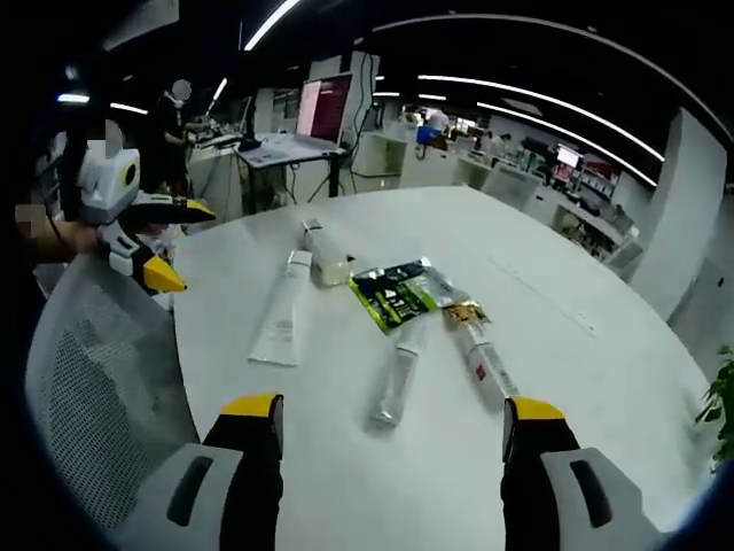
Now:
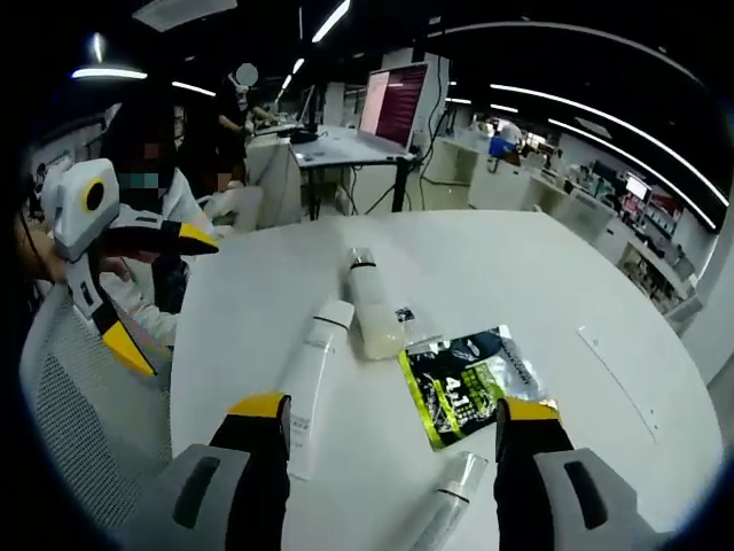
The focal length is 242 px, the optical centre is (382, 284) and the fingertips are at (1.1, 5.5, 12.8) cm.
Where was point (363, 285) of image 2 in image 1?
[317, 239]
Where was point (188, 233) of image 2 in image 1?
[194, 206]
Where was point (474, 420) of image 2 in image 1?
[410, 314]
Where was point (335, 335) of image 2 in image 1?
[302, 271]
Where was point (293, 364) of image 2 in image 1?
[276, 288]
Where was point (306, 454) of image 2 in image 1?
[293, 346]
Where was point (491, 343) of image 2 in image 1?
[415, 270]
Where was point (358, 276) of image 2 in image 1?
[312, 234]
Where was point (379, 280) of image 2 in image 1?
[327, 236]
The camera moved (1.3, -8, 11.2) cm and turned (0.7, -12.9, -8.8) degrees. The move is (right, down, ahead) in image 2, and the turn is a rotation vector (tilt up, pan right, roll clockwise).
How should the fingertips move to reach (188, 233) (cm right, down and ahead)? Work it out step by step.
In image 1: (194, 206)
Lens distortion: too large to triangulate
Depth ≈ 17.2 cm
Right of the camera ≈ -18.5 cm
Down from the camera ≈ -4.9 cm
From the fingertips = (right, down, depth) - fingertips = (-18.5, -4.9, 17.2) - (1.1, 5.5, 12.8) = (-19.6, -10.4, 4.4) cm
Between the fingers? no
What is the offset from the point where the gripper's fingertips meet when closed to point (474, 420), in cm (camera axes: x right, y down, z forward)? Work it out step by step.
In image 1: (410, 314)
Lens distortion: too large to triangulate
Depth ≈ 20.0 cm
Right of the camera ≈ 9.1 cm
Down from the camera ≈ 13.5 cm
From the fingertips = (right, down, depth) - fingertips = (9.1, 13.5, 20.0) - (1.1, 5.5, 12.8) = (8.0, 8.0, 7.2) cm
Between the fingers? no
